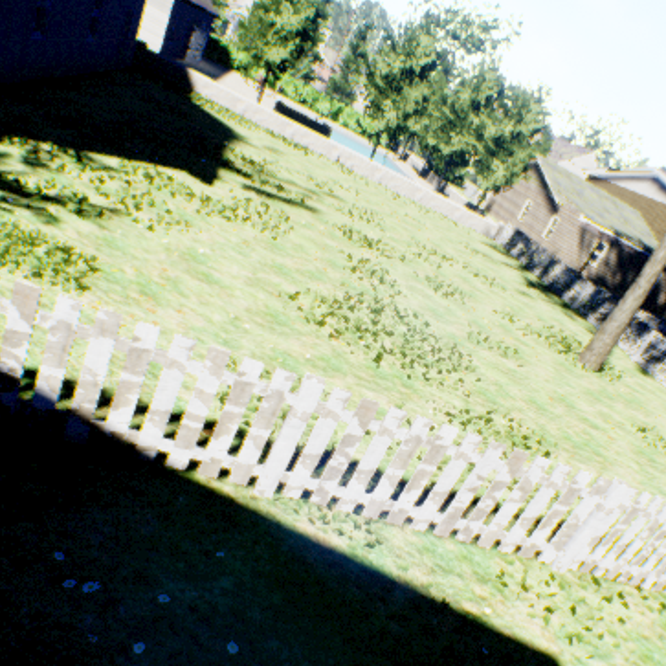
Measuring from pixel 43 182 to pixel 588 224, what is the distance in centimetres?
3373

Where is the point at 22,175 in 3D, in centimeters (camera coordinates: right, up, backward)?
(-489, 244, -1040)

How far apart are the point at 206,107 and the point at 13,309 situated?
1003 inches

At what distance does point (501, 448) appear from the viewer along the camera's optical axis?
545cm

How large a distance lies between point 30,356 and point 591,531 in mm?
6052

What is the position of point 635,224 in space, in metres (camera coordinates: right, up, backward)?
(23.54, 8.25, -44.43)

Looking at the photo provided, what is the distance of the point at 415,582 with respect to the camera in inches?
203

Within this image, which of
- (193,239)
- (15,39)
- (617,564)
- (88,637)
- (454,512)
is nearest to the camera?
(88,637)

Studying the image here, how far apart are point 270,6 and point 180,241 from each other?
23.0 m

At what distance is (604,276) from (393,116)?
60.3ft

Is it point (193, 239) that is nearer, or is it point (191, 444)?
point (191, 444)

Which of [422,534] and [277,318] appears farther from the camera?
[277,318]

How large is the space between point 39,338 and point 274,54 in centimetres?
2819

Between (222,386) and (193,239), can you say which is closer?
(222,386)

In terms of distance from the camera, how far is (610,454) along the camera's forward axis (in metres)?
10.5

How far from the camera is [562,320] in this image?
21.0 metres

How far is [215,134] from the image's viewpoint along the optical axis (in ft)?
73.9

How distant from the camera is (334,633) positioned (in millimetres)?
4259

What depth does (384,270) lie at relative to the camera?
613 inches

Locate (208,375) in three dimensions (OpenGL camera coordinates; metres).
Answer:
(-0.99, -0.37, -4.89)

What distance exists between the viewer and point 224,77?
4728cm

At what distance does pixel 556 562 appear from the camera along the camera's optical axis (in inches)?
244

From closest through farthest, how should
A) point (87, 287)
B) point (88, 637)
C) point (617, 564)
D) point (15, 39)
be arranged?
point (88, 637) → point (617, 564) → point (87, 287) → point (15, 39)
